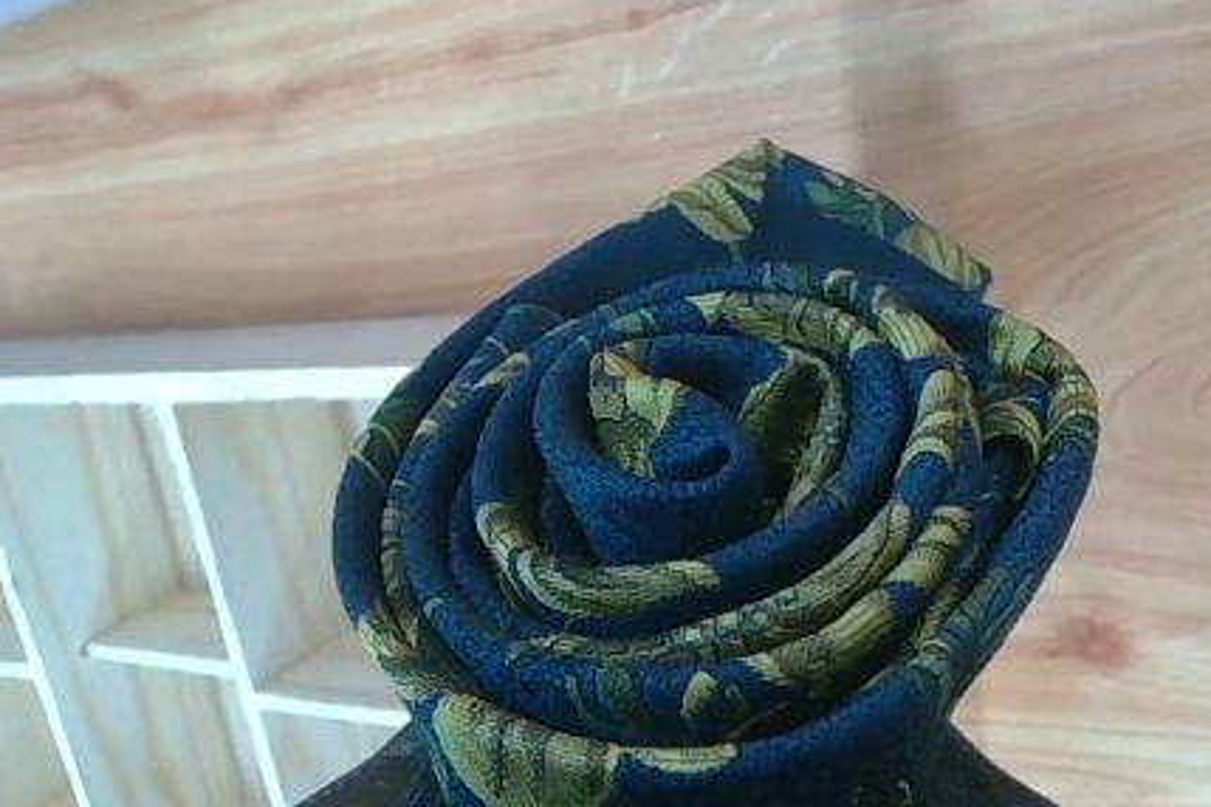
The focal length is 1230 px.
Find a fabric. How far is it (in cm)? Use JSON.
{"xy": [715, 486], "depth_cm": 9.2}
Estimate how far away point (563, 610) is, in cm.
9.0
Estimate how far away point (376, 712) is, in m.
0.27
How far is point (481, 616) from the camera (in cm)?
9.2
